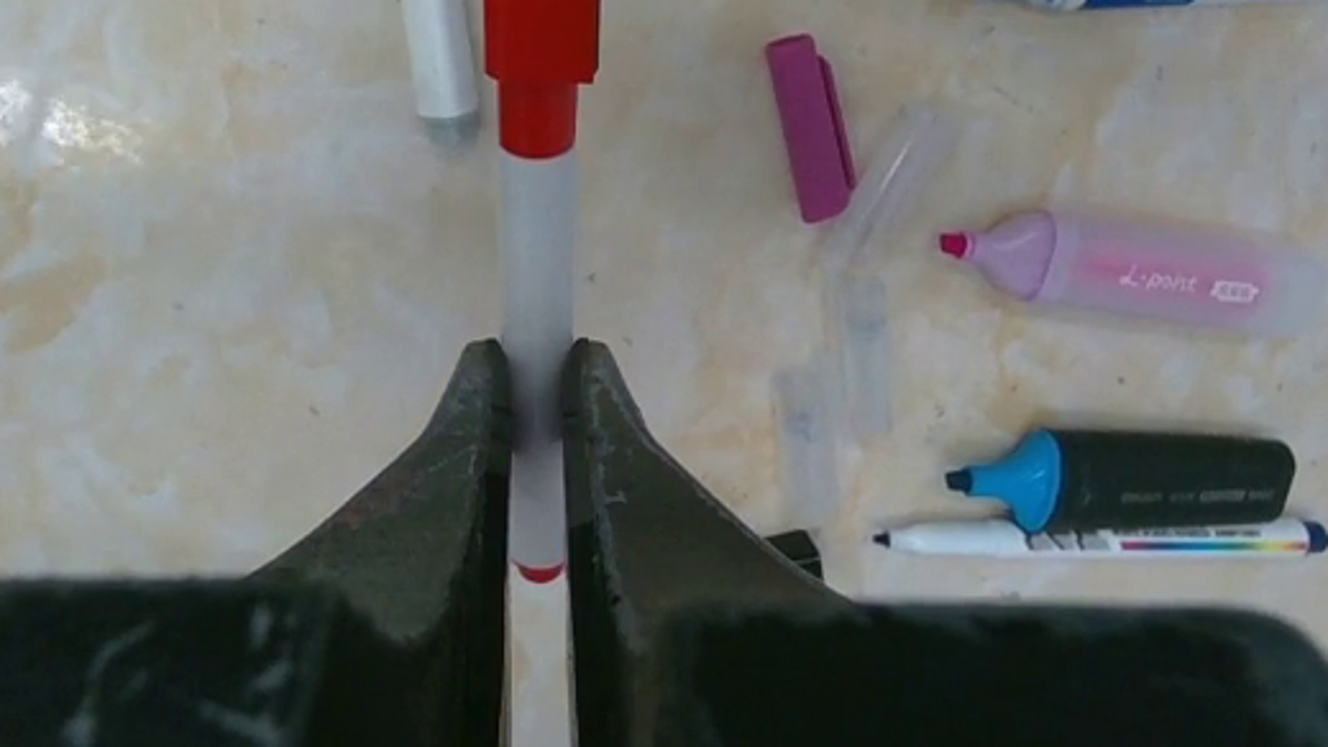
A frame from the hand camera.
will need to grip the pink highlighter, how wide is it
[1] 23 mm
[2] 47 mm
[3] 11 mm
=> 1
